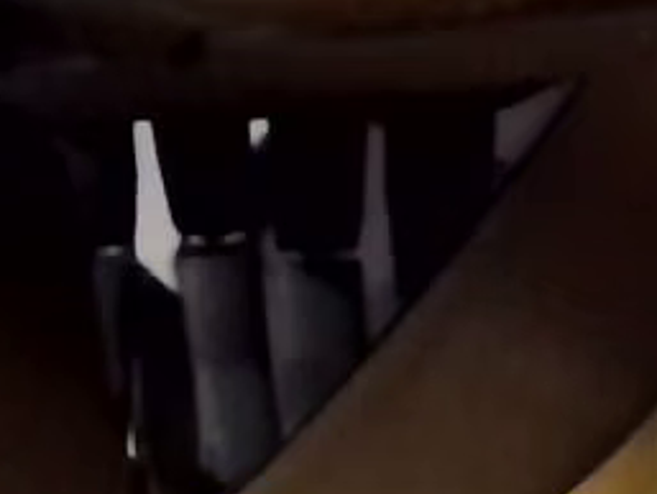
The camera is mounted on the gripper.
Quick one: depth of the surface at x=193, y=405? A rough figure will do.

approx. 0.09 meters

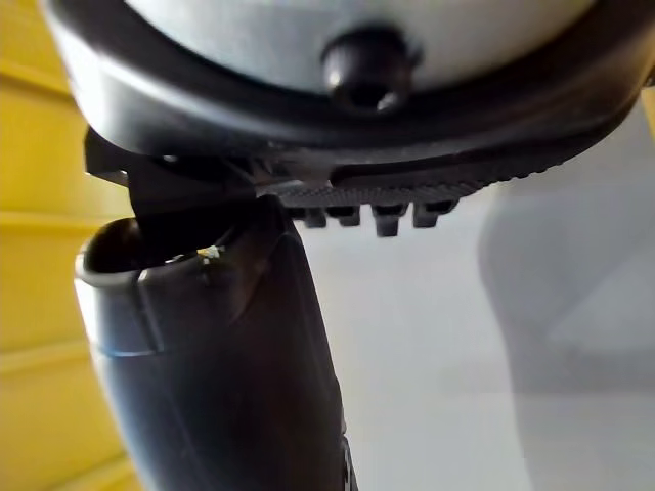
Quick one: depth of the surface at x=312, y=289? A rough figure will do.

approx. 0.08 meters

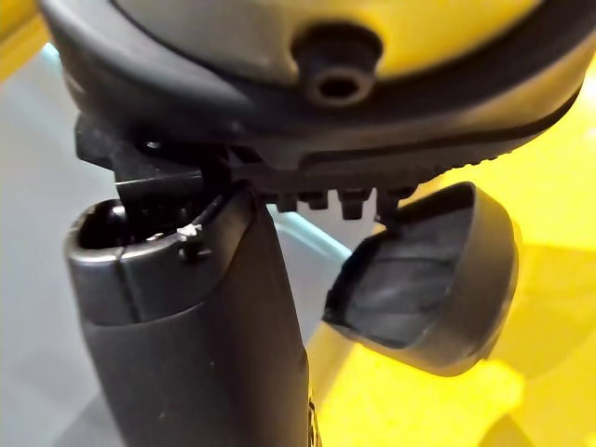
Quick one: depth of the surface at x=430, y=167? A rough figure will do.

approx. 0.07 meters

